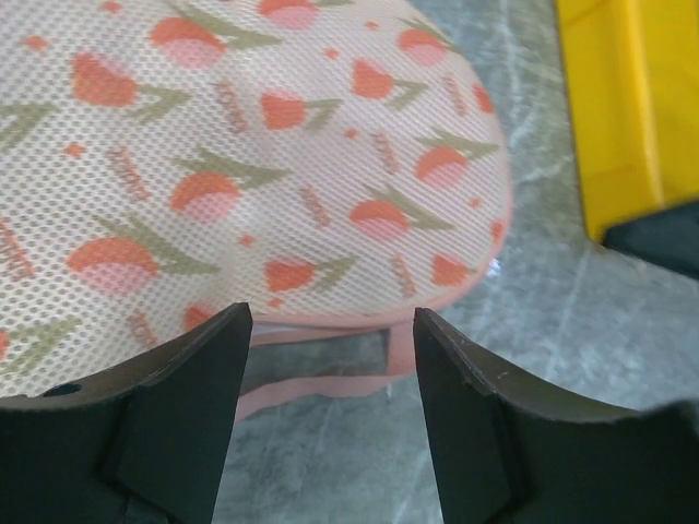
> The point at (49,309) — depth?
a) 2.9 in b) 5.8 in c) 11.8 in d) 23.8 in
b) 5.8 in
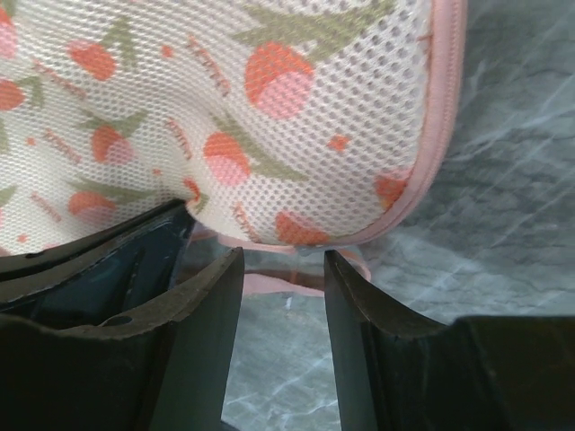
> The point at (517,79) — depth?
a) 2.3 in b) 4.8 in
b) 4.8 in
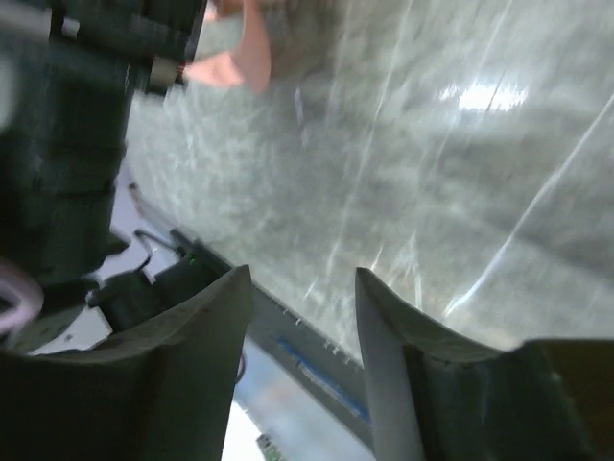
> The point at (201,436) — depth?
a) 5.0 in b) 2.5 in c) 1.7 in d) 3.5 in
d) 3.5 in
